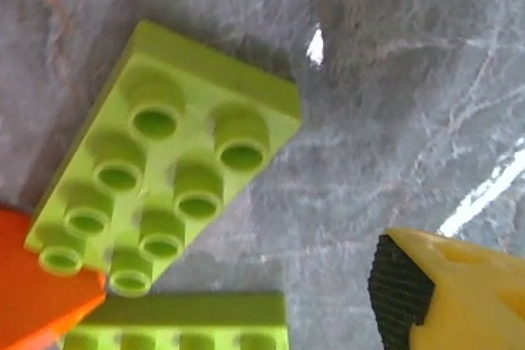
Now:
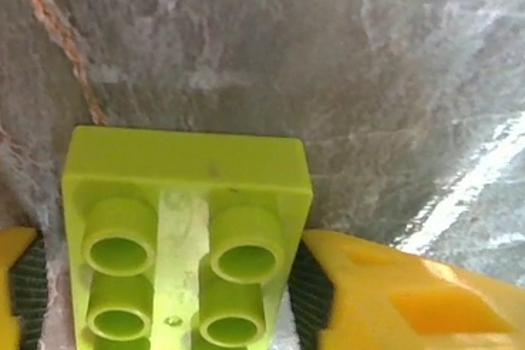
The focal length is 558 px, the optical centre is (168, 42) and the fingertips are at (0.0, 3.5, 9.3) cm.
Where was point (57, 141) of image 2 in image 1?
out of view
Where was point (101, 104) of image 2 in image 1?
out of view
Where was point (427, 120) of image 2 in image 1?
out of view
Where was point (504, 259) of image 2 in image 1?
[396, 70]
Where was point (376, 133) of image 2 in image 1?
out of view
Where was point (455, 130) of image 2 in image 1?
out of view
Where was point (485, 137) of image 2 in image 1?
out of view
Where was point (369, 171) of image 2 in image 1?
out of view
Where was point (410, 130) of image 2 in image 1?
out of view
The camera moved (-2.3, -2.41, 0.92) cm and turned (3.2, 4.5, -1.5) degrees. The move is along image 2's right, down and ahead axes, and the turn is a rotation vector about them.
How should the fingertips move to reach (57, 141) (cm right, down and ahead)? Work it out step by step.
In image 1: out of view, so can't triangulate
Depth: about 7.8 cm
Right of the camera = (x - centre x) * depth / focal length = (57 - 168) * 7.8 / 558 = -1.6 cm
Down from the camera = (y - centre y) * depth / focal length = (141 - 42) * 7.8 / 558 = 1.4 cm
From the fingertips = (right, down, depth) - fingertips = (-1.6, 1.4, 7.8) - (0.0, 3.5, 9.3) = (-1.6, -2.1, -1.5) cm
Would the fingertips close on that exact spot? no
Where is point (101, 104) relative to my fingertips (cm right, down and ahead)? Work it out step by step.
In image 1: out of view, so can't triangulate
Depth: about 7.4 cm
Right of the camera = (x - centre x) * depth / focal length = (101 - 168) * 7.4 / 558 = -0.9 cm
Down from the camera = (y - centre y) * depth / focal length = (104 - 42) * 7.4 / 558 = 0.8 cm
From the fingertips = (right, down, depth) - fingertips = (-0.9, 0.8, 7.4) - (0.0, 3.5, 9.3) = (-0.9, -2.7, -1.9) cm
Would the fingertips close on that exact spot? no
